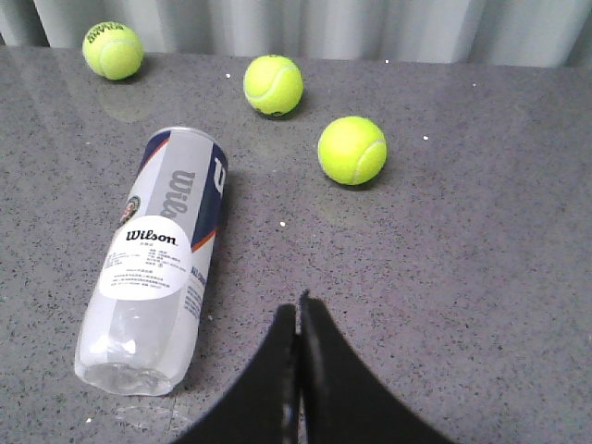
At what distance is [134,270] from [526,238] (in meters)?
0.34

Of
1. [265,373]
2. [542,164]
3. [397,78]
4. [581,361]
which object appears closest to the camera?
[265,373]

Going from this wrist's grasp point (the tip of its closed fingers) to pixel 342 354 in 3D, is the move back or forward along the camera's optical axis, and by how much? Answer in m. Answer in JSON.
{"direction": "back", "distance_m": 0.030}

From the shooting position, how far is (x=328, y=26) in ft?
2.01

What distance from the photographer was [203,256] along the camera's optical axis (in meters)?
0.34

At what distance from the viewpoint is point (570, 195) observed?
46.2 centimetres

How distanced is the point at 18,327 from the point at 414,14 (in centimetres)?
57.2

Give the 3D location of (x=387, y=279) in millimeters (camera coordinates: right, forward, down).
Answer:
(80, 389, 58)

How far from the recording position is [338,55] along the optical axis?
2.088 ft

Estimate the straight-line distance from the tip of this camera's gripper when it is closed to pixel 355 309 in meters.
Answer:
0.26

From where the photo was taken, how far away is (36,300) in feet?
1.21

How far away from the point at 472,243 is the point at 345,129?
0.513ft

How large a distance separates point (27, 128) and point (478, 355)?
50.6 cm

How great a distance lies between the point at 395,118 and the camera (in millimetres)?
540

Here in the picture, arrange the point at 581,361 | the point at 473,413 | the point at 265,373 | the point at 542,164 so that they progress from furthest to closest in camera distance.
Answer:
the point at 542,164 → the point at 581,361 → the point at 473,413 → the point at 265,373

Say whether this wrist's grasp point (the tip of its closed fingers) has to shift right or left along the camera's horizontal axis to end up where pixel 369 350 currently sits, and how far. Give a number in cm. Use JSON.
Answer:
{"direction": "right", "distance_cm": 5.5}

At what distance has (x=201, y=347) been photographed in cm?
34.5

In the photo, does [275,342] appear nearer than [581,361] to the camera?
Yes

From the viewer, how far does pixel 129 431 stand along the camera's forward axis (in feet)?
1.00

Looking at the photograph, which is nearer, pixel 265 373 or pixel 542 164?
pixel 265 373

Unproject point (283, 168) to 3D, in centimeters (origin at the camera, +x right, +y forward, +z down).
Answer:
(-1.0, 47.7, -4.5)

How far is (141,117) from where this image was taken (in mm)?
527

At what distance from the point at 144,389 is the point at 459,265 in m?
0.27

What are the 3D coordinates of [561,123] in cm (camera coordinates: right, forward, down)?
(31.6, 54.2, -10.4)

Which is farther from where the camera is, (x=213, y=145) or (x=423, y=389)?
(x=213, y=145)

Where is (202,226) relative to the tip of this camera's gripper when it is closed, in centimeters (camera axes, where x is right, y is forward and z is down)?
(-7.3, 23.4, -2.1)

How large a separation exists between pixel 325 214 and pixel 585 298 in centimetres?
23.0
